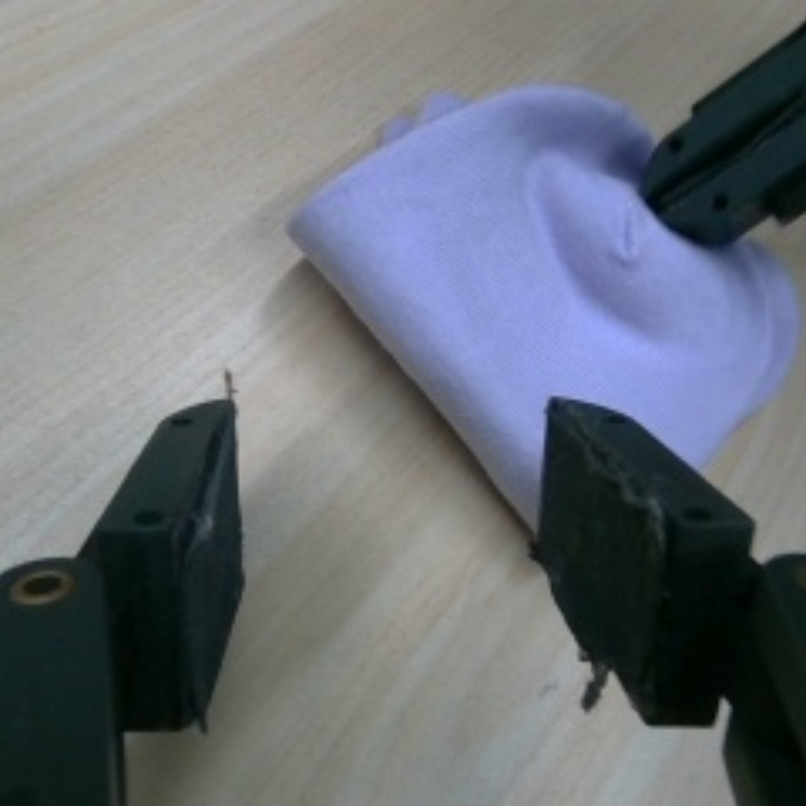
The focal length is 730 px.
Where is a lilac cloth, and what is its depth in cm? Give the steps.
Location: (502, 260)
Edge pixels: (424, 115), (707, 460)
Span in pixels = √((707 − 424)² + (460 − 115)²) = 446 px
Actual span ≈ 8.7 cm
Depth = focal length × actual span ÷ span in pixels = 730 × 8.7 ÷ 446 = 14.2 cm
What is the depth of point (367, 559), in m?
0.131
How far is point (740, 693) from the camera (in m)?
0.069
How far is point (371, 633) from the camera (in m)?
0.126
